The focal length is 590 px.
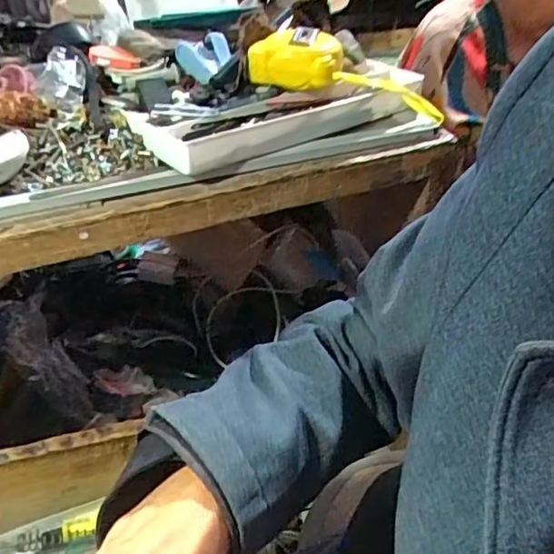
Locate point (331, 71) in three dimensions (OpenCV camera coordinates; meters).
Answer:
(0.049, -0.185, 0.526)

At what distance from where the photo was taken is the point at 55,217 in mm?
437

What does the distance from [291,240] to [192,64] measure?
329 mm

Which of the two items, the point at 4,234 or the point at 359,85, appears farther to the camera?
the point at 359,85

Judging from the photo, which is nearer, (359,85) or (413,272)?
(413,272)

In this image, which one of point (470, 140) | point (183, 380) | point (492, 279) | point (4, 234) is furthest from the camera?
point (470, 140)

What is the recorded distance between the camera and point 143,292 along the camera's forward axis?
806 mm

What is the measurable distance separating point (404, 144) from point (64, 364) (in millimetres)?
499

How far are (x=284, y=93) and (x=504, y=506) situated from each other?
39.8 cm

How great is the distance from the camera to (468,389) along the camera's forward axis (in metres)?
0.277

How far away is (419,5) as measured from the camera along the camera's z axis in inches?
92.67

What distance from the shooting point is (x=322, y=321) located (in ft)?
1.409

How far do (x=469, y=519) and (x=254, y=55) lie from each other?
41.4 centimetres

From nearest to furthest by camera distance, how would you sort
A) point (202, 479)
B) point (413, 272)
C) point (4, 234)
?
point (202, 479) < point (413, 272) < point (4, 234)

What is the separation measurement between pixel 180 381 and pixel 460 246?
0.555 meters

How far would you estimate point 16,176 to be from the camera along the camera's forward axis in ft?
1.478

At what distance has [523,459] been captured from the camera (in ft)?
0.801

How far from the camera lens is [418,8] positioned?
2351 millimetres

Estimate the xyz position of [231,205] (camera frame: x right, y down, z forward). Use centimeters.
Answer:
(-3.8, -5.8, 47.9)

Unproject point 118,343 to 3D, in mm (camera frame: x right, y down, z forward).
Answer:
(-210, 88, 775)

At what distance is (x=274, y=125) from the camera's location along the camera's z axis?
48.4cm

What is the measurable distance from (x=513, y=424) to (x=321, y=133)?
338 millimetres

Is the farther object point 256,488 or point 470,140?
point 470,140
